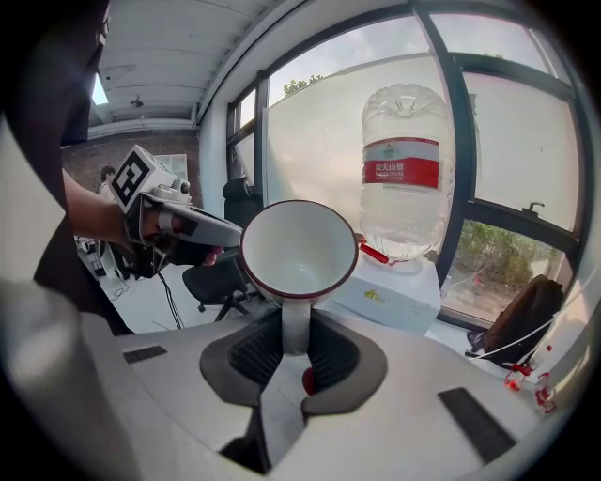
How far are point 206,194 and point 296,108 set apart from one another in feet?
7.655

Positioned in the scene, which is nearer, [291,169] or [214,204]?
[291,169]

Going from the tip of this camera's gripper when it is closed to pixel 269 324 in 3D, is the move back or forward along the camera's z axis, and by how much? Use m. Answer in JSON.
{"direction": "back", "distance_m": 0.028}

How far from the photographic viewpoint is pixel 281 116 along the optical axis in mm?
1193

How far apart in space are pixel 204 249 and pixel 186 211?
0.064 m

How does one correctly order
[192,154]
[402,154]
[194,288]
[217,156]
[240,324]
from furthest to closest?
[192,154] → [217,156] → [194,288] → [402,154] → [240,324]

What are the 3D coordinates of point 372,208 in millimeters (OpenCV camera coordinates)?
(186, -77, 333)

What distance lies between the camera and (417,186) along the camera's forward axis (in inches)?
9.08

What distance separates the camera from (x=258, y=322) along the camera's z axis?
0.257 ft

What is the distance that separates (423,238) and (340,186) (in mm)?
810

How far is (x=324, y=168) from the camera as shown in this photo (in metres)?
1.031

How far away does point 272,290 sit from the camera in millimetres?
84

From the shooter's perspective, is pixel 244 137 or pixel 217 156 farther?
pixel 217 156

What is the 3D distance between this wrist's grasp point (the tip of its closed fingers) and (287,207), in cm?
7.9

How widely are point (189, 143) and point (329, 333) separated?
389.8 centimetres

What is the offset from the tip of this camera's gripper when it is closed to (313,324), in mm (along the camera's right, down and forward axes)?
(16, 6, -19)

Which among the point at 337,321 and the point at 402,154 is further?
the point at 402,154

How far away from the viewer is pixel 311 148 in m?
1.064

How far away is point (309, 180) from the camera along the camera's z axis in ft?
3.806

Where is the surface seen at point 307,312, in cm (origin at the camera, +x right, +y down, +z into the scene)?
(0.5, 5.0, 8.9)

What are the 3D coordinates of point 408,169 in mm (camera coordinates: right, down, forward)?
(222, -141, 231)

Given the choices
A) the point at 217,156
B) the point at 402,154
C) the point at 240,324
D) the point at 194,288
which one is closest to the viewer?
the point at 240,324

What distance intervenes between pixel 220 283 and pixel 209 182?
203.9 cm

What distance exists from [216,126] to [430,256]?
3.135m

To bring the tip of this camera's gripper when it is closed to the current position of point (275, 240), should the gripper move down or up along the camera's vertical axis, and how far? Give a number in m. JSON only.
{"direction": "up", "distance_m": 0.052}

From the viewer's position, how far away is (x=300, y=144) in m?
1.127

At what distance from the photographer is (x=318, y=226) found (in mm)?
112
